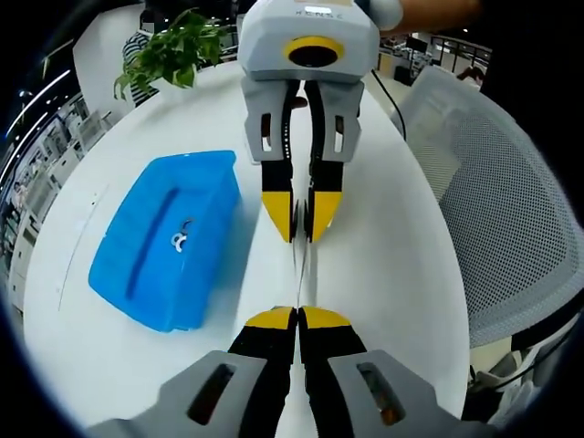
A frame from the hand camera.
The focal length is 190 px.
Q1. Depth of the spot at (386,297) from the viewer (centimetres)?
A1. 14

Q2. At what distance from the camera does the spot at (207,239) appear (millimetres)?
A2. 141

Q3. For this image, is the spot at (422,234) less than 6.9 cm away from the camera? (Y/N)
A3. N.

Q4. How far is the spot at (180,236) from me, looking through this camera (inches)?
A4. 7

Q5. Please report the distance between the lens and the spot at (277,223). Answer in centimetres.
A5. 15

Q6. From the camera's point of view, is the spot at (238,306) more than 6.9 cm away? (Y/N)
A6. Y.

